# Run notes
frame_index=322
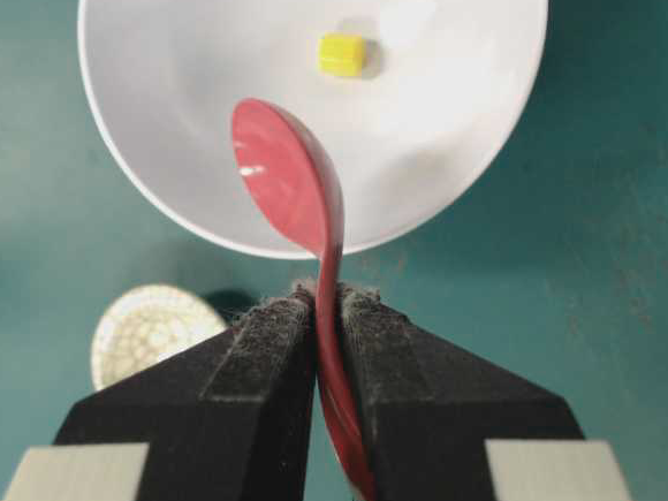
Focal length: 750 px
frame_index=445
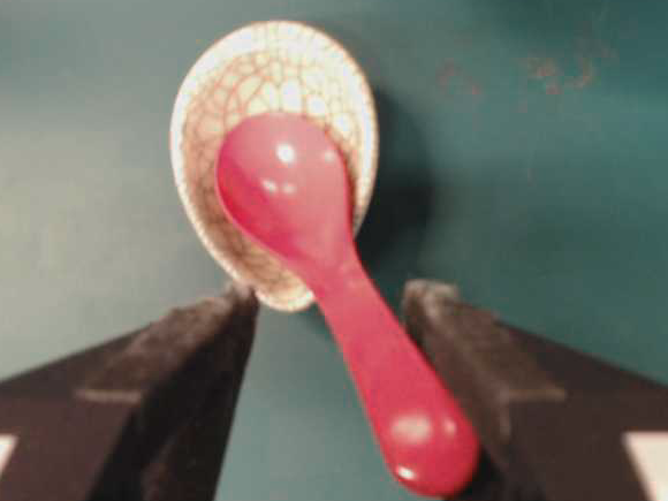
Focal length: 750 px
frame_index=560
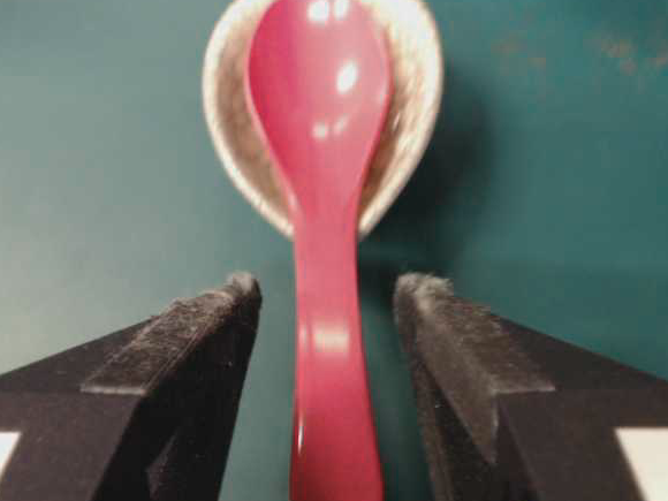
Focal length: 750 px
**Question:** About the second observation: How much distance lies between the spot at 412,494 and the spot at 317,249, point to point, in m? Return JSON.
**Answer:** {"answer_m": 0.076}

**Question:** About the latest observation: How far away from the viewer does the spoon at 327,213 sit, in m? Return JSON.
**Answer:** {"answer_m": 0.179}

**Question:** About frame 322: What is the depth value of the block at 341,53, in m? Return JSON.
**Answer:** {"answer_m": 0.267}

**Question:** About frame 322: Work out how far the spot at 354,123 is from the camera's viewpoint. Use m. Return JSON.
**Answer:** {"answer_m": 0.280}

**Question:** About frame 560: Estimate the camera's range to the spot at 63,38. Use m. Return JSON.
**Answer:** {"answer_m": 0.242}

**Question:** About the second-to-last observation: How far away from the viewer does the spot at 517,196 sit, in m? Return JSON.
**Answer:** {"answer_m": 0.228}

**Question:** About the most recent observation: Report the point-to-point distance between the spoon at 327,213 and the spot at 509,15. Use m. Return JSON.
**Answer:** {"answer_m": 0.096}

